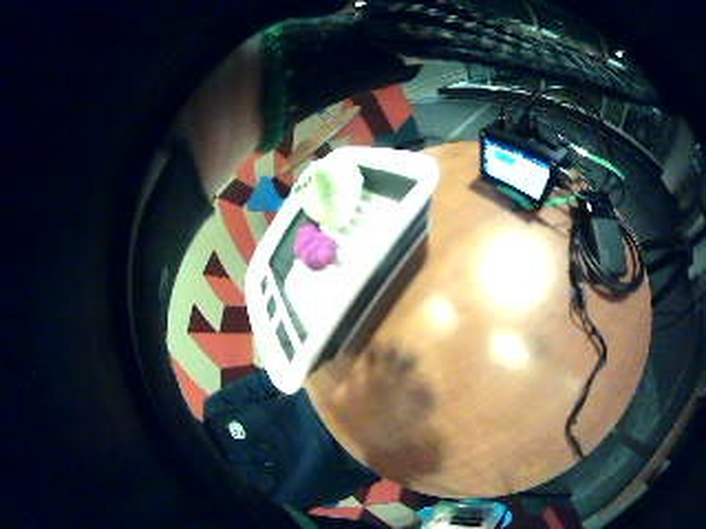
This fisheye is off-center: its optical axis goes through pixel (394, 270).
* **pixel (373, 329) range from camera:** 26.5 cm.
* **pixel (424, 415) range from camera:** 18.4 cm.
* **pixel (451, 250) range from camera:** 25.6 cm.
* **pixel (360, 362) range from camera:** 25.3 cm.
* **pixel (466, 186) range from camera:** 28.0 cm.
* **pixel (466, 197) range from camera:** 27.4 cm.
